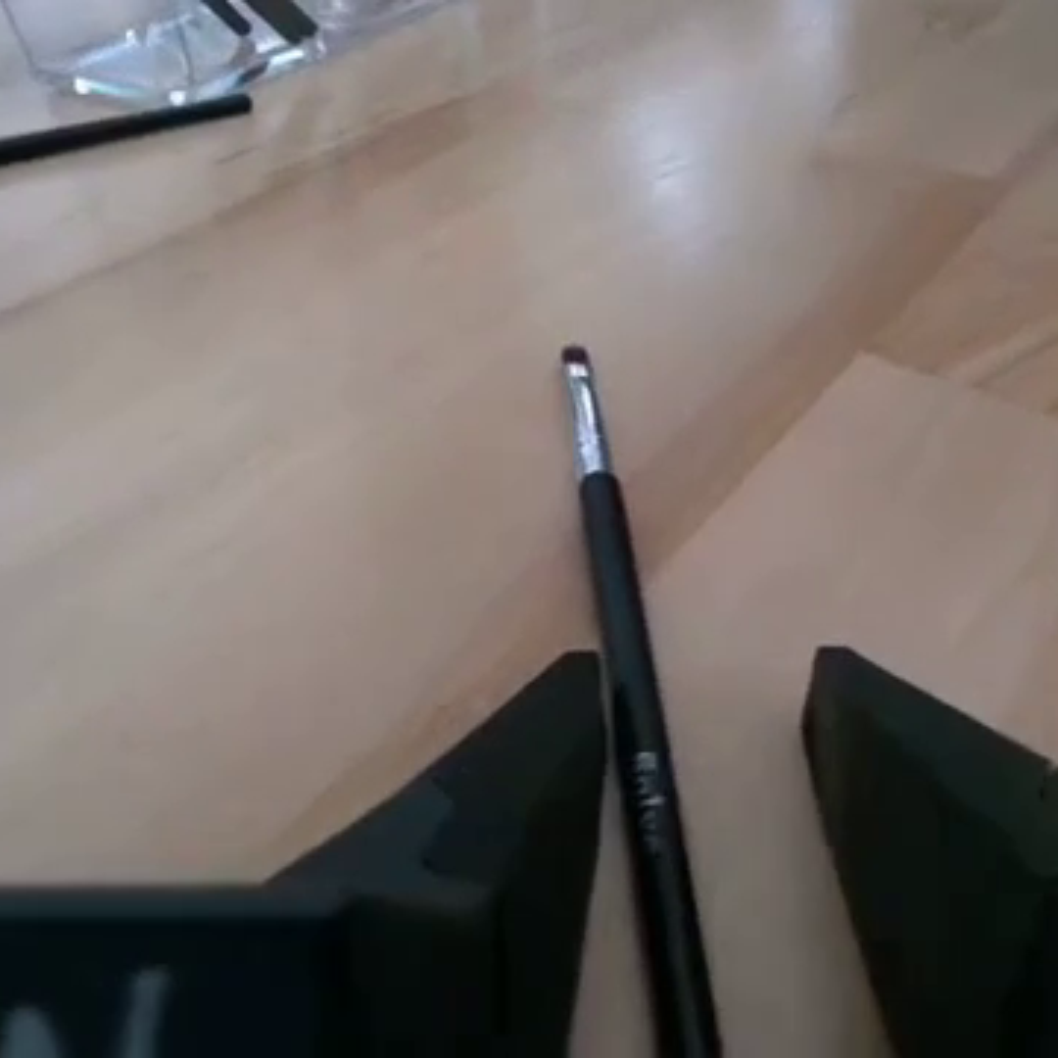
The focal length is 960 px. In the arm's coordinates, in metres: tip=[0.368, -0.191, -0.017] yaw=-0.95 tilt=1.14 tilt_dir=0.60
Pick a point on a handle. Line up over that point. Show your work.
Handle: pixel (642, 792)
Going straight down, the gripper lands at: (712, 723)
Gap right in the picture ≈ -0.010 m
Gap up in the picture ≈ -0.012 m
Picture right, in the arm's axes = (cos(yaw), sin(yaw)) = (cos(-0.95), sin(-0.95)) = (0.582, -0.813)
Picture up, in the arm's axes = (-sin(yaw), cos(yaw)) = (0.813, 0.582)
Move = gap right × picture right + gap up × picture up = -0.010 × (0.582, -0.813) + (-0.012) × (0.813, 0.582) = (-0.016, 0.001) m
Target = tip + move = (0.368, -0.191) + (-0.016, 0.001) = (0.352, -0.190) m
Length of the move = √((-0.016)² + 0.001²) = 0.016 m
Lined up before the move (within 0.02 m)? 0.016 < 0.02, so yes
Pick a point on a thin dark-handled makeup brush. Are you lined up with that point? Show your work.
Thin dark-handled makeup brush: pixel (618, 589)
Going straight down, the gripper lands at: (712, 723)
Gap right in the picture ≈ -0.011 m
Gap up in the picture ≈ 0.017 m
Picture right, in the arm's axes = (cos(yaw), sin(yaw)) = (cos(-0.95), sin(-0.95)) = (0.582, -0.813)
Picture up, in the arm's axes = (-sin(yaw), cos(yaw)) = (0.813, 0.582)
Move = gap right × picture right + gap up × picture up = -0.011 × (0.582, -0.813) + 0.017 × (0.813, 0.582) = (0.007, 0.019) m
Target = tip + move = (0.368, -0.191) + (0.007, 0.019) = (0.375, -0.172) m
Length of the move = √(0.007² + 0.019²) = 0.02025 m
Lined up (within 0.02 m)? 0.02025 ≥ 0.02, so no
